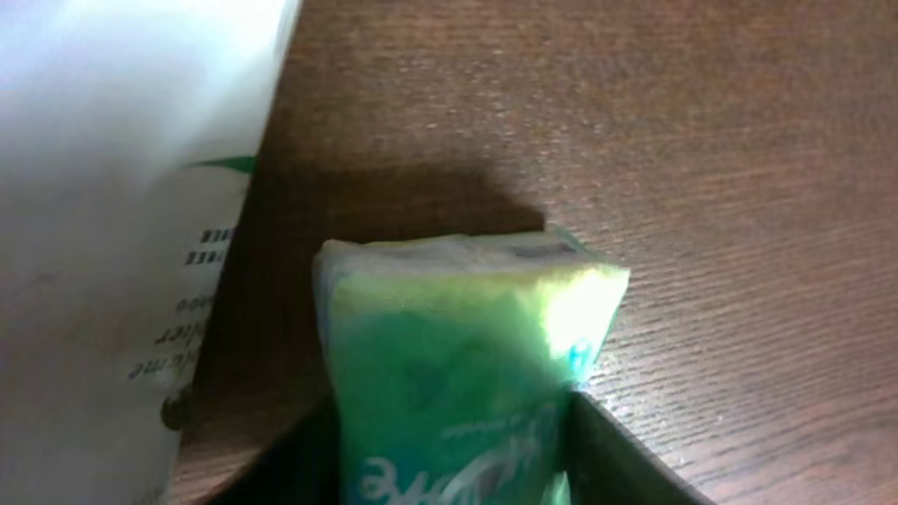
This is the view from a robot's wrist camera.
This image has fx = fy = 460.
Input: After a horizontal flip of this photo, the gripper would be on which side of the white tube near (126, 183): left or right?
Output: left
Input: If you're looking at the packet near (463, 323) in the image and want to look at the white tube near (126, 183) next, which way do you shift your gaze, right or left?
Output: left
